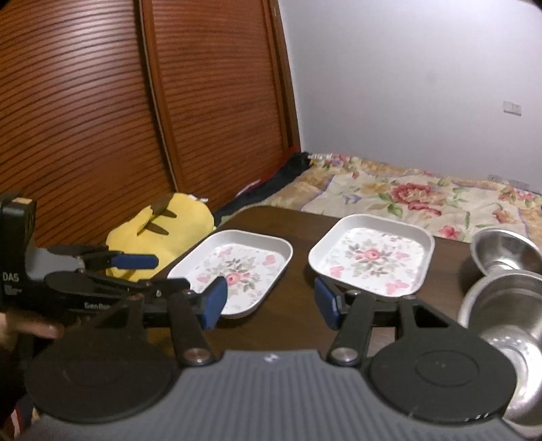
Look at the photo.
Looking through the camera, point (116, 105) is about 62.4 centimeters away.
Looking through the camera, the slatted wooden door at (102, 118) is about 59.9 centimeters away.
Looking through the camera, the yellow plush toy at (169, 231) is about 69.9 centimeters away.
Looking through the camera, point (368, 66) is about 162.4 centimeters away.
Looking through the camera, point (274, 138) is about 125.9 centimeters away.
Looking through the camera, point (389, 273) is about 28.6 centimeters away.
